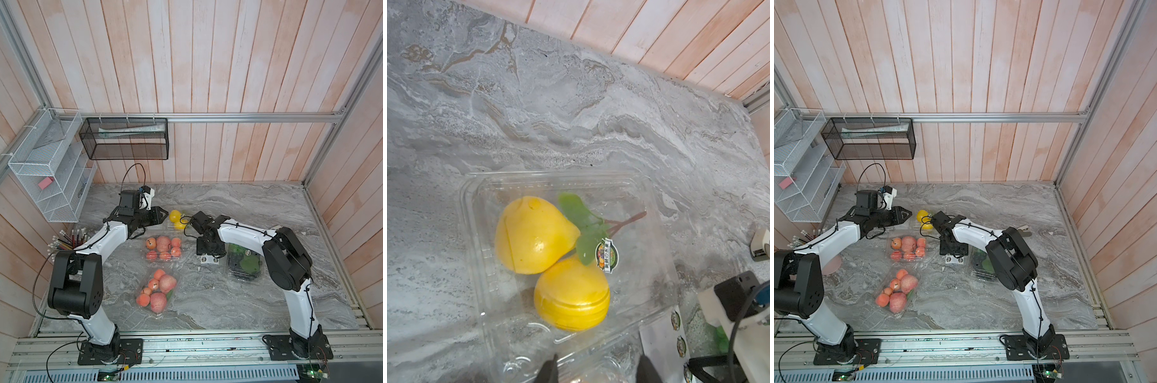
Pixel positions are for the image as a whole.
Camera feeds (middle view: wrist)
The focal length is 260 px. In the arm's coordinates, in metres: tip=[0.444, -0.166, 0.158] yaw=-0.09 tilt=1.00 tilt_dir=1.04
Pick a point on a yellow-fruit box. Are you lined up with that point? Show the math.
Yellow-fruit box: pixel (634, 222)
Where the gripper would land if lowered straight down: (496, 352)
Offset right in the picture ≈ 0.146 m
Offset up in the picture ≈ 0.133 m
Picture right, in the arm's axes = (cos(yaw), sin(yaw)) = (cos(-0.09), sin(-0.09)) = (0.996, -0.090)
Picture up, in the arm's axes = (-sin(yaw), cos(yaw)) = (0.090, 0.996)
Move = offset right · picture right + offset up · picture up = 0.146 · (0.996, -0.090) + 0.133 · (0.090, 0.996) = (0.157, 0.119) m
New position = tip + move = (0.444, -0.166) + (0.157, 0.119) = (0.601, -0.047) m
Length of the move = √(0.157² + 0.119²) = 0.197 m
Lined up (within 0.02 m)? 0.197 ≥ 0.02, so no
